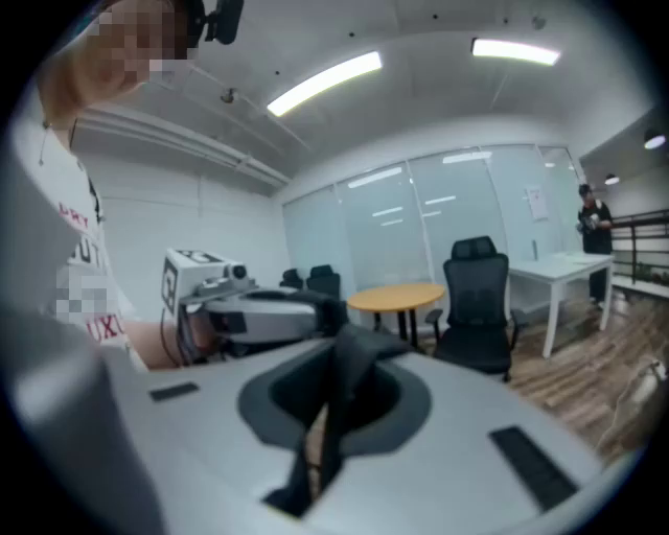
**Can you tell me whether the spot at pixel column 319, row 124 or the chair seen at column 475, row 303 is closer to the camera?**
The chair seen at column 475, row 303 is closest.

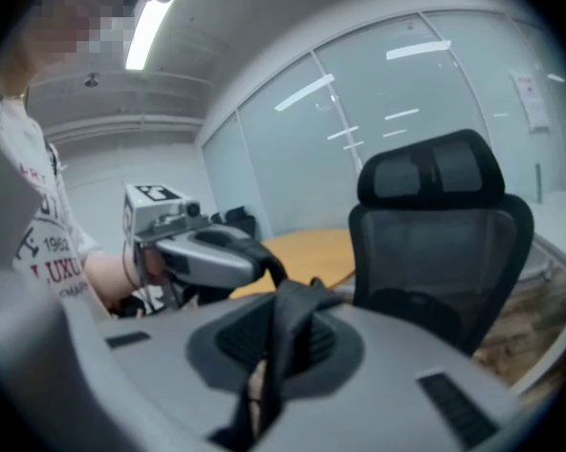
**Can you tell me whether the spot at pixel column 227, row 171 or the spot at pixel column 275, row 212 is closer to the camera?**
The spot at pixel column 275, row 212 is closest.

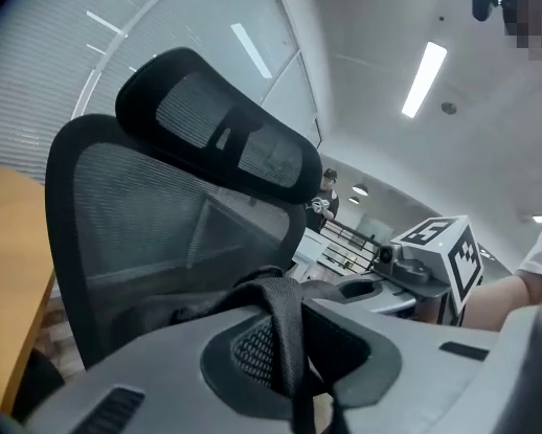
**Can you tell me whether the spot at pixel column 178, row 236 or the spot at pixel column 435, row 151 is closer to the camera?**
The spot at pixel column 178, row 236 is closest.

